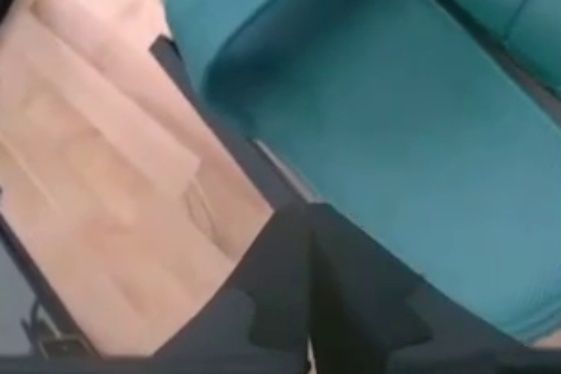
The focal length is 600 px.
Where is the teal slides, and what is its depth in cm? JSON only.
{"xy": [408, 117], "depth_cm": 23.5}
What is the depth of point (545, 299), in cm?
19.0
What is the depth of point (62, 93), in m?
0.66
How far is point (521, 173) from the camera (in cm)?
20.5
